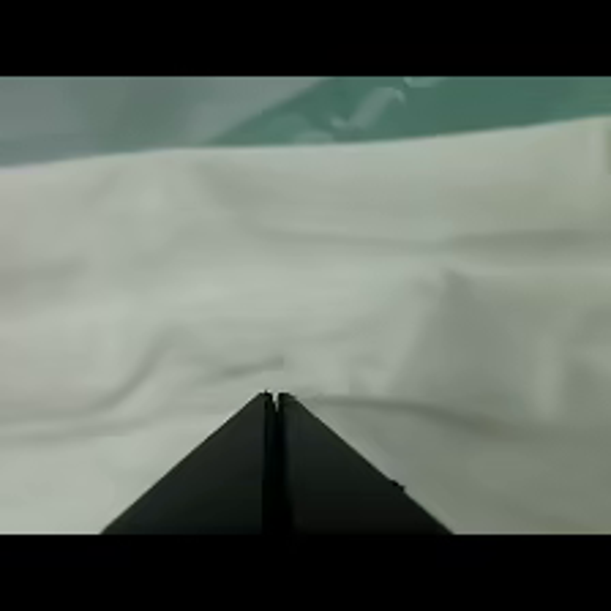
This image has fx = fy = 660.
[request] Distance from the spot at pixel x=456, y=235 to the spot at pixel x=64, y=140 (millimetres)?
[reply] roughly 163 mm
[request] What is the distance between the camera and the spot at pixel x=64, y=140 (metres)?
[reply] Depth: 0.182 m.
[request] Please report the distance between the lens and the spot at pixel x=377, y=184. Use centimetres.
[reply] 24.6 cm, roughly.
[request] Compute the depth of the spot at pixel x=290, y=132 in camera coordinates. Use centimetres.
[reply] 22.1 cm, roughly.
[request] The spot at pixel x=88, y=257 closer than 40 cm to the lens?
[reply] Yep
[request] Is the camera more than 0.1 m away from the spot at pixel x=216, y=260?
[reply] Yep
